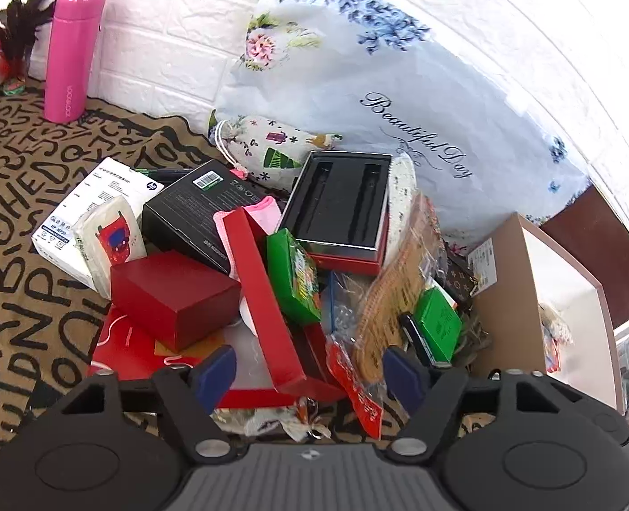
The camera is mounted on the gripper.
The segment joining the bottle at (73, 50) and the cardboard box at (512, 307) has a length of 60.5 cm.
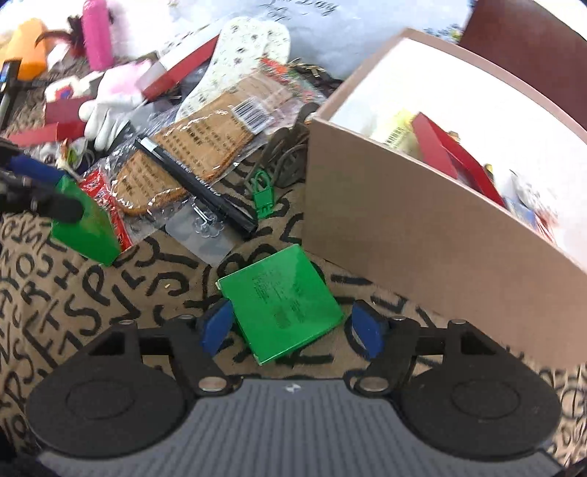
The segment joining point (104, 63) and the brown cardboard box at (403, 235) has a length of 68.9 cm.
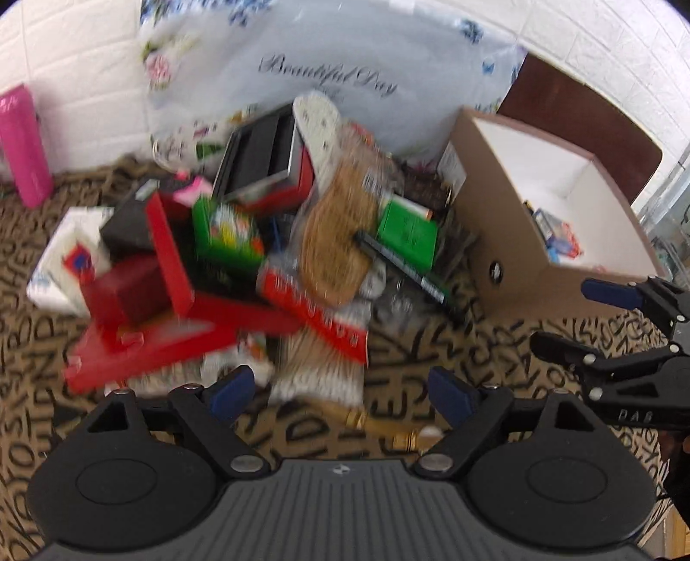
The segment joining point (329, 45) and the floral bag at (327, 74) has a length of 3.9 cm.
